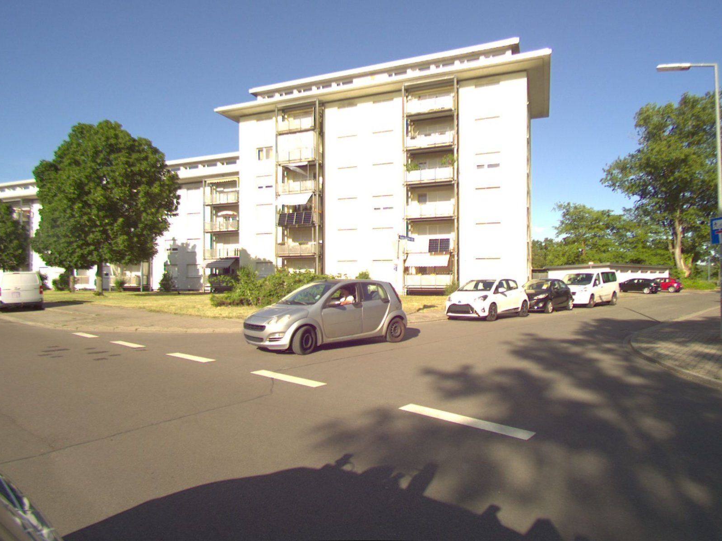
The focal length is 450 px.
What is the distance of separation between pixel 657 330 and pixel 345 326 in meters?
9.10

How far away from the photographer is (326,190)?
41.3m

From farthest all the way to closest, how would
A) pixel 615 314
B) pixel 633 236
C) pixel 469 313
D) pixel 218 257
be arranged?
pixel 633 236 → pixel 218 257 → pixel 615 314 → pixel 469 313

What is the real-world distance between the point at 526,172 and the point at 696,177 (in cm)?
2972

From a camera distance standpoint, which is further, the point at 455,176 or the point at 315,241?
the point at 315,241

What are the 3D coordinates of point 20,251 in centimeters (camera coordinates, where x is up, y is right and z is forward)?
(180, -3347, 4461)

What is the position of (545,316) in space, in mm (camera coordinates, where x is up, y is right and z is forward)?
(-1681, 6990, 17012)

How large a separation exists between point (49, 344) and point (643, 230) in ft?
212

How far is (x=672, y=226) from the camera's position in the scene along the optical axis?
5846 centimetres

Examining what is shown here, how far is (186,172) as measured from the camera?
170ft

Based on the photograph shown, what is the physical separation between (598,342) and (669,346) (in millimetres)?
1395

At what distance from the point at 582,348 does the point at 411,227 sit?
29472 millimetres

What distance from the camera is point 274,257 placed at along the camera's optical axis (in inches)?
1710

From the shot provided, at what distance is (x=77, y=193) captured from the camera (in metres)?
27.1

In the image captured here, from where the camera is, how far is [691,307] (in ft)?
76.2

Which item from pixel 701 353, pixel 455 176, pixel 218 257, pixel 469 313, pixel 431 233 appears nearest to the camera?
pixel 701 353

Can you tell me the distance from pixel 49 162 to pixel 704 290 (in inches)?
2513

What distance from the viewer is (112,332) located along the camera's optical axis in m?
12.0

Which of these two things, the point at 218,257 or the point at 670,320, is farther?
the point at 218,257

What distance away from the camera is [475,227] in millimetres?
36258

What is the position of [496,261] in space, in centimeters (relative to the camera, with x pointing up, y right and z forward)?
(68, 1074, 3563)

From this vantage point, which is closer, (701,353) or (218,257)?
(701,353)

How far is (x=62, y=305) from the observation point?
21.3 metres
